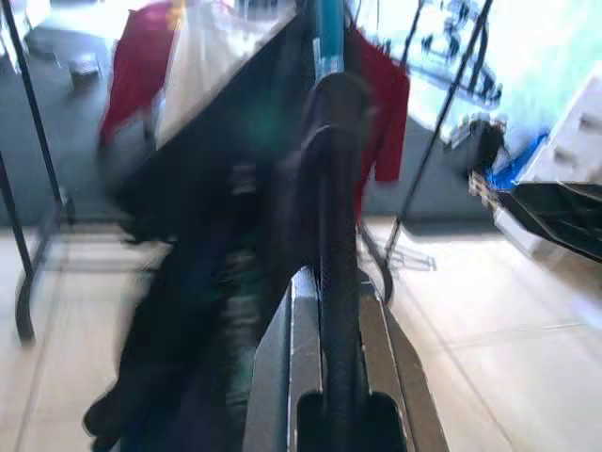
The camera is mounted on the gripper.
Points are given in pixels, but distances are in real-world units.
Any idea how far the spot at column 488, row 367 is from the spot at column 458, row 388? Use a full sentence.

The distance separating the spot at column 488, row 367 and the spot at column 458, row 388 is roughly 0.132 metres.

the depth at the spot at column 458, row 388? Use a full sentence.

The image puts the spot at column 458, row 388 at a depth of 1.040 metres.

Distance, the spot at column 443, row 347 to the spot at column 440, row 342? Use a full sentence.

Between the spot at column 443, row 347 and the spot at column 440, row 342, the distance is 0.019 metres.

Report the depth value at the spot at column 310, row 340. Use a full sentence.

The spot at column 310, row 340 sits 0.074 metres from the camera.

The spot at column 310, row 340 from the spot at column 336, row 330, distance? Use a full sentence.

The distance from the spot at column 310, row 340 to the spot at column 336, row 330 is 0.005 metres.

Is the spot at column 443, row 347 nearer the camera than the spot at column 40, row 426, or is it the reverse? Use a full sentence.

Of the spot at column 40, row 426 and the spot at column 443, row 347, the one nearer the lens is the spot at column 40, row 426.

